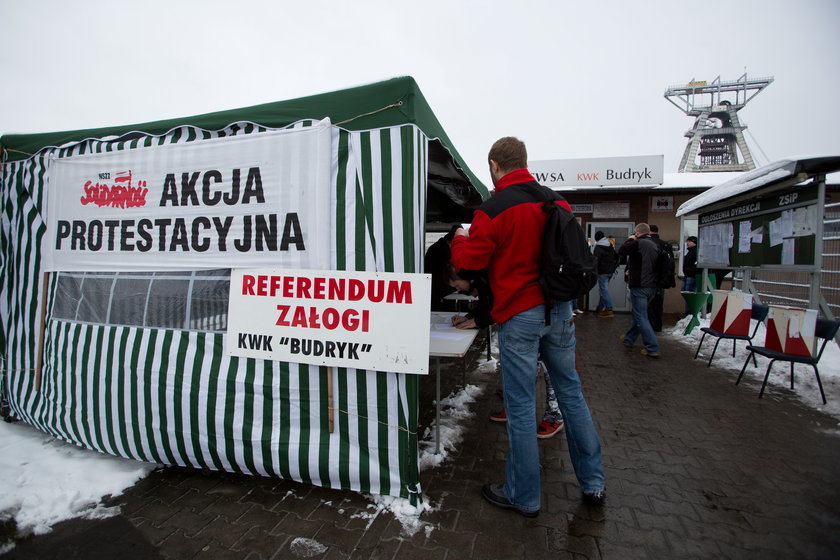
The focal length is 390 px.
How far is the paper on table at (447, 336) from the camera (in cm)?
321.7
